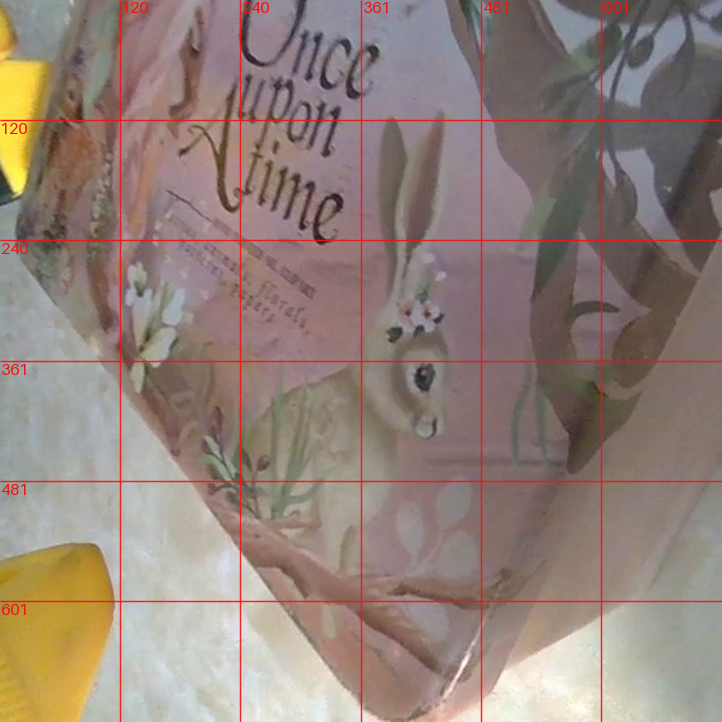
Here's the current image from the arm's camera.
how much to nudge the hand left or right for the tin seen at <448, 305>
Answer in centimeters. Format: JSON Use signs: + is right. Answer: {"right_cm": 0.2}
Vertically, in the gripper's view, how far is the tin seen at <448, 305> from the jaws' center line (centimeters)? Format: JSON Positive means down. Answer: {"down_cm": -3.0}
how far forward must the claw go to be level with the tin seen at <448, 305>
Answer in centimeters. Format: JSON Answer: {"value_cm": 2.8}
